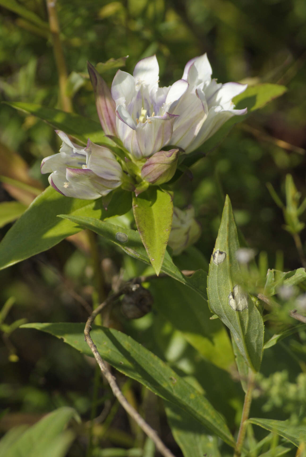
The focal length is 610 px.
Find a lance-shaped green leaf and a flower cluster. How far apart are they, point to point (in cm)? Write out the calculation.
Lance-shaped green leaf: at (143, 370), depth ≈ 20.2 cm
Flower cluster: at (144, 128), depth ≈ 19.4 cm
Difference in the image plane ≈ 7.9 cm
Depth difference = 20.2 − 19.4 = 0.8 cm
Distance = √(difference in the image plane² + depth difference²) = √(7.9² + 0.8²) = 7.9 cm
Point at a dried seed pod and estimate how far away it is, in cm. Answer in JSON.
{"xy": [137, 302], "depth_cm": 22.0}
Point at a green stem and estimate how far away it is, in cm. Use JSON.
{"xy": [97, 278], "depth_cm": 26.8}
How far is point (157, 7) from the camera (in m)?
0.34
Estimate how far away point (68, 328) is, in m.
0.20
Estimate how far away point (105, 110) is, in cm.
20.7
